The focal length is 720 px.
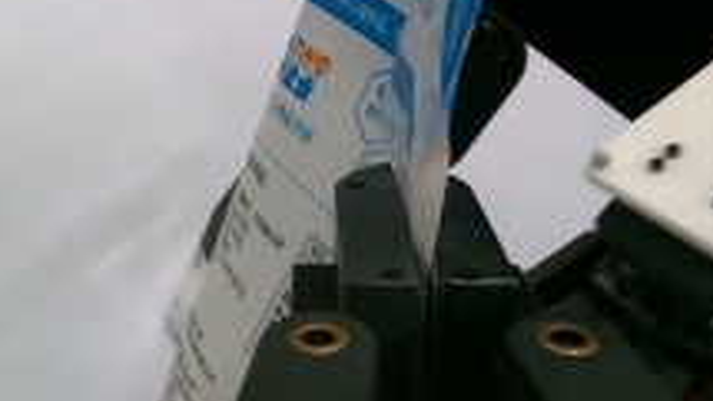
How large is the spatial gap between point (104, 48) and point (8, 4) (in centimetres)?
5.7

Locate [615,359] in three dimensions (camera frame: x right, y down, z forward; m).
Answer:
(0.025, 0.016, 0.071)

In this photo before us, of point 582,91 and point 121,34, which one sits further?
point 582,91

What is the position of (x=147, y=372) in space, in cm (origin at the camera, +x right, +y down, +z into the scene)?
(-9.0, 7.4, 30.4)

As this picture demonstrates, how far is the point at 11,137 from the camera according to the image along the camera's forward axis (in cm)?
34.7

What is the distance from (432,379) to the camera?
84 millimetres

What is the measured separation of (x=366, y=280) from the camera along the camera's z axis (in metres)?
0.081

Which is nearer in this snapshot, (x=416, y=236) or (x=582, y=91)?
(x=416, y=236)

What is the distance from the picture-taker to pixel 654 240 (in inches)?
8.57

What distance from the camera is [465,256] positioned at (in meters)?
0.087

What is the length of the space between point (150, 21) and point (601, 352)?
16.34 inches

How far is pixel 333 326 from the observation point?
0.075 m

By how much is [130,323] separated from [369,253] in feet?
0.832

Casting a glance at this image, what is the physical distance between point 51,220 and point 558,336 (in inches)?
11.86

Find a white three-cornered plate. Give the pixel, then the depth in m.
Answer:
[708,150], 0.211 m

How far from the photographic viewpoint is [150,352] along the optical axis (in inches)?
12.18

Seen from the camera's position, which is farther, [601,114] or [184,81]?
[601,114]

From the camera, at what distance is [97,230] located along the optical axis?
1.101ft

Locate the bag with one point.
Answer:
(376, 67)
